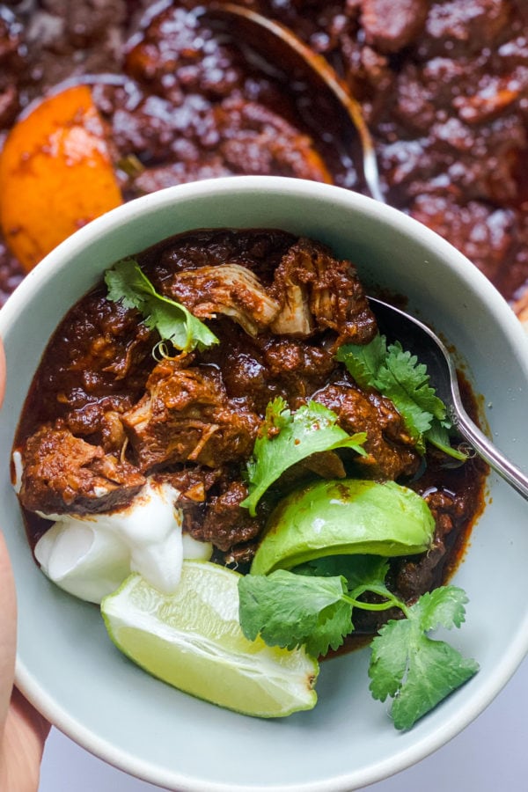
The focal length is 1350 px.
Query: Edge to edge, how wide is the dark brown stew at (x=227, y=399)?
A. 11.8cm B. 40.8cm C. 21.9cm D. 6.4cm
Result: A.
Query: real length of the cilantro sprig at (x=332, y=618)?
A. 6.3cm B. 3.2cm
Result: A.
Query: Check whether the cilantro sprig at (x=332, y=618) measures more than 2cm from side to side.
A. No B. Yes
Result: B.
Query: In the real world, how long is the sour cream dollop at (x=120, y=546)?
A. 4.5cm B. 15.9cm C. 8.4cm
Result: A.
Query: I need the length of the lime wedge at (x=207, y=643).
A. 6.1cm B. 19.1cm C. 10.8cm
Result: A.
Query: In this picture, how far from the camera is the avocado slice at (x=344, y=523)?
A. 34.7cm B. 23.9cm C. 50.4cm
Result: A.
Query: What would you say the width of the lime wedge at (x=207, y=643) is?
A. 2.3cm B. 5.0cm C. 3.4cm
Result: C.
